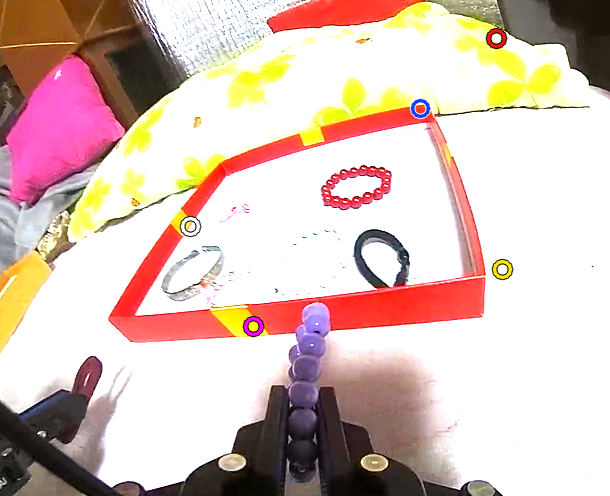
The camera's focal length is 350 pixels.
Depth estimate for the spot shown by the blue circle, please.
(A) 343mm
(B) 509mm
(A) 343mm
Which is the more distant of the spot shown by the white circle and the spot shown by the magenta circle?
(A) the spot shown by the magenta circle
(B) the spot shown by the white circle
(B) the spot shown by the white circle
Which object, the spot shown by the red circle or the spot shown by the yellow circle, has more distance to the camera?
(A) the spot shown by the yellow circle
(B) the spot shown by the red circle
(B) the spot shown by the red circle
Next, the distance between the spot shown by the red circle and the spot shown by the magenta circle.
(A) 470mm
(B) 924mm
(A) 470mm
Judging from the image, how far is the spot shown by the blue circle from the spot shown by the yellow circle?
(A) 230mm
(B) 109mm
(A) 230mm
